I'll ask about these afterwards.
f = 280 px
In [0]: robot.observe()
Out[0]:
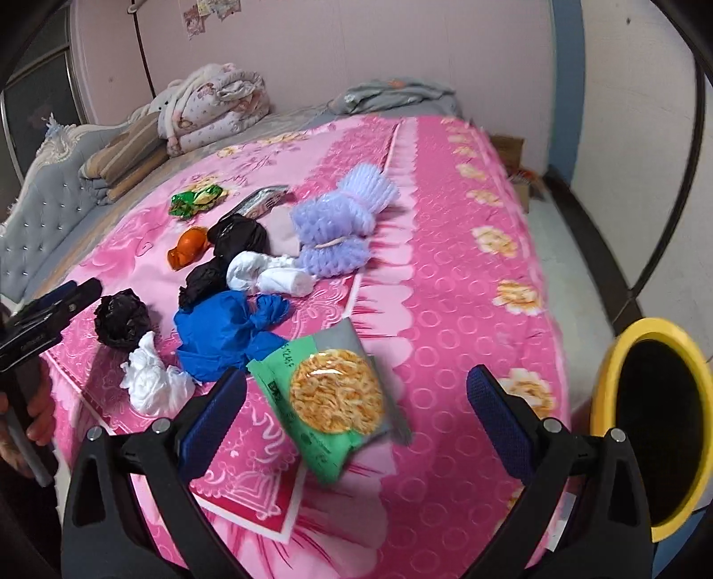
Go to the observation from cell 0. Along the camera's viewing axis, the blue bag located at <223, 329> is 17.2 cm out.
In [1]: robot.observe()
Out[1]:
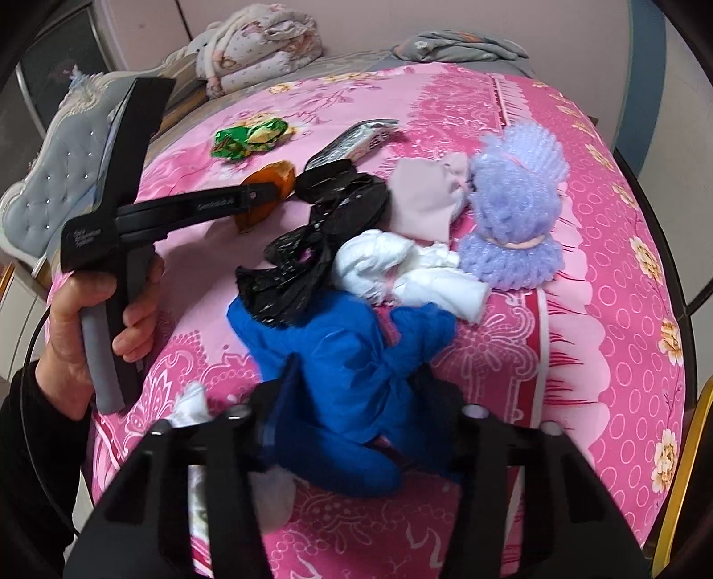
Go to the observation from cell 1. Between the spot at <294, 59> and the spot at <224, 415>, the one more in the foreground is the spot at <224, 415>.
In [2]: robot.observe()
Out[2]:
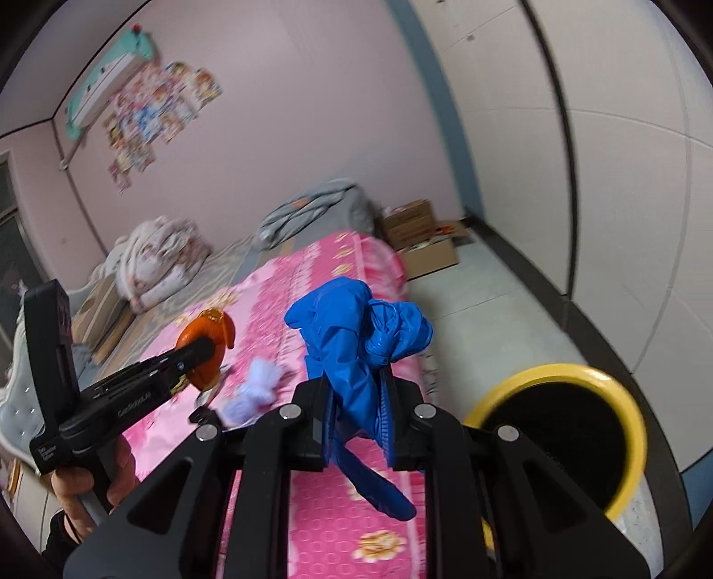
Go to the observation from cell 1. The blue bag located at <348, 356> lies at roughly 10.3 cm from the camera.
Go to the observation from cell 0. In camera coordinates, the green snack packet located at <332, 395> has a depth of 12.1 cm.
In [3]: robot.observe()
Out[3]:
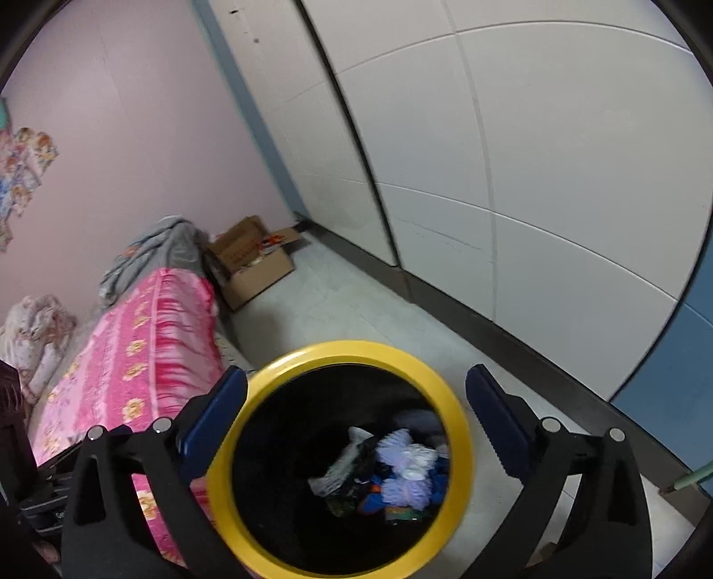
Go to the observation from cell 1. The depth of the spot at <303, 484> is 9.4 cm.
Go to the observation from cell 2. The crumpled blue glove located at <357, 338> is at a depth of 10.1 cm.
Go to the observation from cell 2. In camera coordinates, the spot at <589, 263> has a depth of 59.4 cm.
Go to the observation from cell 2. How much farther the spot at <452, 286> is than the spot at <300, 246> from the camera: 27.1 cm.
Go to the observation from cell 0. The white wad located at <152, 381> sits 13.2 cm from the camera.
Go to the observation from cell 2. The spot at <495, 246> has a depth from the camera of 138.4 cm.
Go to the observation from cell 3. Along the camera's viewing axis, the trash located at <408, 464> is 30.5 cm out.
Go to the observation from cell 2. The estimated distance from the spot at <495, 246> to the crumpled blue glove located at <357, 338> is 151.8 cm.
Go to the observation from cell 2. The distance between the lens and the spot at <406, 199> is 171.8 cm.
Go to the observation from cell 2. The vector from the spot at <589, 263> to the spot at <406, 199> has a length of 129.0 cm.
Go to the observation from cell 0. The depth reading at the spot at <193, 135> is 118.7 cm.
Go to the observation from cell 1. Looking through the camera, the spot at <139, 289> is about 13.6 cm away.
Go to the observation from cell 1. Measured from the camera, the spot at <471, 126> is 26.0 cm away.
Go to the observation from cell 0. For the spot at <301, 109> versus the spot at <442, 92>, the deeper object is the spot at <301, 109>.
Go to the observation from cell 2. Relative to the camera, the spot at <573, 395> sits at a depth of 29.1 cm.
